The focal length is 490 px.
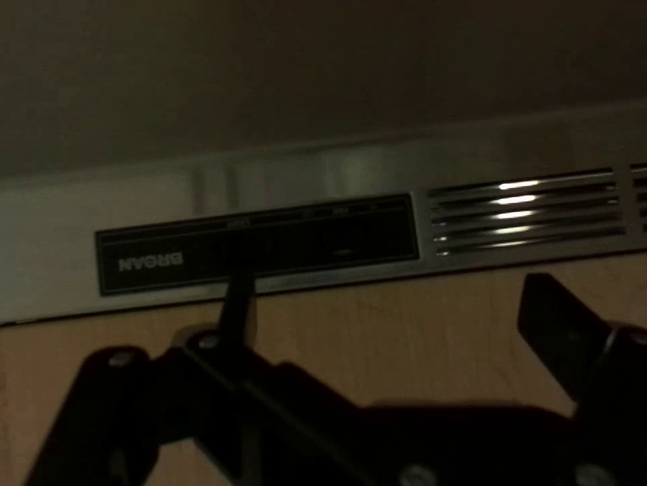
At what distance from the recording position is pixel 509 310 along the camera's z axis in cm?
22.0

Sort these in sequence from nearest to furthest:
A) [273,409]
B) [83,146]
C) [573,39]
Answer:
1. [273,409]
2. [573,39]
3. [83,146]

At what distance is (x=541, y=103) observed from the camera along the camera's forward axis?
0.719ft

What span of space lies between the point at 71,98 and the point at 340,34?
0.346ft

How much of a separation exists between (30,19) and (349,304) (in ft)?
0.522

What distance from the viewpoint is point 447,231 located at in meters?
0.221

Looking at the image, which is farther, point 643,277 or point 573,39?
point 643,277

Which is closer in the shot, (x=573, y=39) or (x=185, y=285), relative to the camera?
(x=573, y=39)

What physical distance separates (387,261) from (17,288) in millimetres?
168

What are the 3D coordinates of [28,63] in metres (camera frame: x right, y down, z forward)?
(-0.105, -0.064, 0.171)

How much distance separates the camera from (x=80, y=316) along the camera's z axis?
22.1cm

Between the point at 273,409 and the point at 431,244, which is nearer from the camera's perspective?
the point at 273,409

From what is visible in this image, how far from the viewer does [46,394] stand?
8.59 inches

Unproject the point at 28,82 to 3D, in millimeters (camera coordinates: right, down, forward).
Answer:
(-109, -59, 178)

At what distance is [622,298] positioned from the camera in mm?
220

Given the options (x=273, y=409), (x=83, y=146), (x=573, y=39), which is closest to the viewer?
(x=273, y=409)

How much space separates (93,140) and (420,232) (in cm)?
14.8

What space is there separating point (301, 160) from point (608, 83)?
133 millimetres

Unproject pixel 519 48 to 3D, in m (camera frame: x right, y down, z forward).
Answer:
(0.074, -0.074, 0.192)

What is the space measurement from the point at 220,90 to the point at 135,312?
0.105m

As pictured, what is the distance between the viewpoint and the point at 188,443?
0.702 ft

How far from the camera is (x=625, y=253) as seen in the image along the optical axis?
0.728 ft

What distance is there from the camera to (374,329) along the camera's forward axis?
0.220 m
